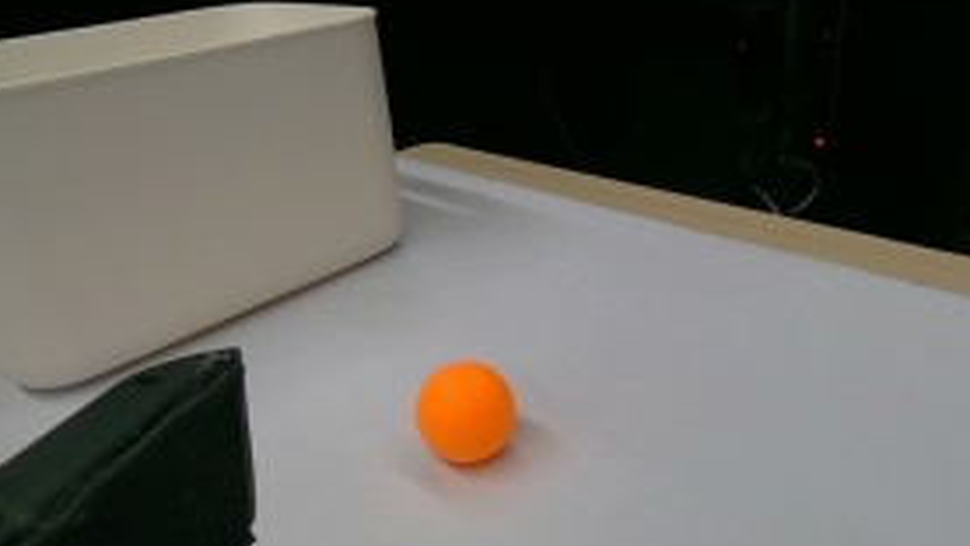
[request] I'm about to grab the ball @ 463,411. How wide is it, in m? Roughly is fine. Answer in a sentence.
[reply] The true width of the ball @ 463,411 is 0.04 meters.
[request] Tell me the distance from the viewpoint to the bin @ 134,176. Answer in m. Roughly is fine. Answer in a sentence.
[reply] From the lens, the bin @ 134,176 is about 0.36 meters away.
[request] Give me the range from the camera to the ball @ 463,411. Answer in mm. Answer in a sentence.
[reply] In camera coordinates, the ball @ 463,411 has a depth of 288 millimeters.
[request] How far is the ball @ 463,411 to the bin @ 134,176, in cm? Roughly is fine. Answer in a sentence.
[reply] Taking depth into account, the ball @ 463,411 and the bin @ 134,176 are 21 centimeters apart.
